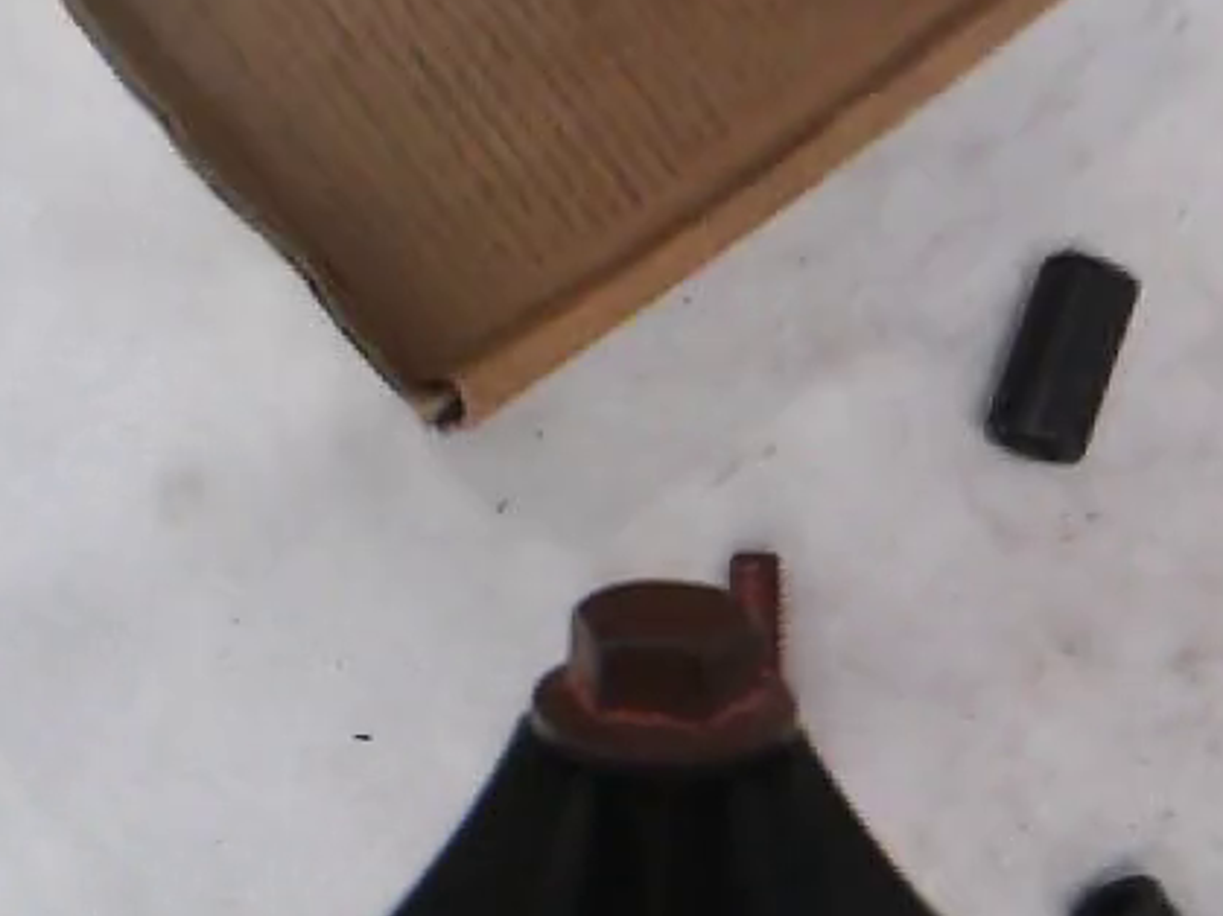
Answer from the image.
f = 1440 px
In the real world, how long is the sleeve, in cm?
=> 3.6
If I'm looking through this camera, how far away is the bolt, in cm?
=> 10.1
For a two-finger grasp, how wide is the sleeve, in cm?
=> 1.7
